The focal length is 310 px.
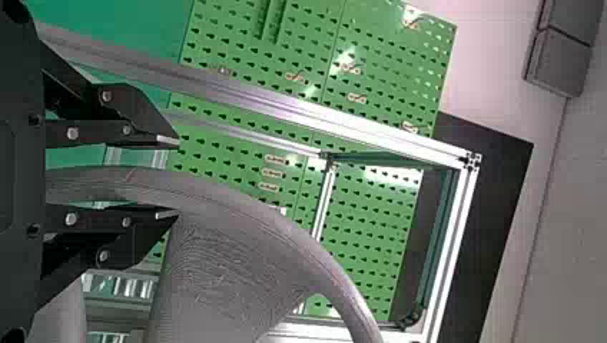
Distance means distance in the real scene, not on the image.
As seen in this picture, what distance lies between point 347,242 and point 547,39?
4.751 feet

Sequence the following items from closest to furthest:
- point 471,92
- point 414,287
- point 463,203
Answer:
point 463,203 < point 414,287 < point 471,92

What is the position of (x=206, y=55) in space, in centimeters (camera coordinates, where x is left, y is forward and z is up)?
(32.2, 103.7, 40.1)

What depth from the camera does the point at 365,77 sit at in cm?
119.9

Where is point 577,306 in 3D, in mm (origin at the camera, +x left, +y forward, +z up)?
(-1270, 1417, -615)

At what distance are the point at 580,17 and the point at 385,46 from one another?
118.7 centimetres

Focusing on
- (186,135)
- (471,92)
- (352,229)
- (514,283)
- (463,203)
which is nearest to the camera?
(463,203)

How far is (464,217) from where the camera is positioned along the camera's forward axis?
1.036 feet

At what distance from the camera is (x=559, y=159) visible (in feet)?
5.27

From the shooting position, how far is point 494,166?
4.825 ft

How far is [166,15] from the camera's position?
796 mm

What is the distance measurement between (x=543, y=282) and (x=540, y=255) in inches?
5.27

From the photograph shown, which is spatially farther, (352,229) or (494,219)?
(494,219)

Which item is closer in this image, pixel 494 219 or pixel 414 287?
pixel 414 287

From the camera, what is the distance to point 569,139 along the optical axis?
1587 mm

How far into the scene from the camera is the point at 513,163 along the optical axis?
1.50 meters

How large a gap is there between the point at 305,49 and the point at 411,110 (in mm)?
496

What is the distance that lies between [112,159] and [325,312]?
0.94m

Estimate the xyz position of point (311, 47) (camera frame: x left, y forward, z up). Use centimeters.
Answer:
(-3.2, 113.5, 46.5)

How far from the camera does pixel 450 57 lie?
4.712 feet

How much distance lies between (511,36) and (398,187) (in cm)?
102.7

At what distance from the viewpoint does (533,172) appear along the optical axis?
1.59m

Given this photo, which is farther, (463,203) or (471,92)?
(471,92)
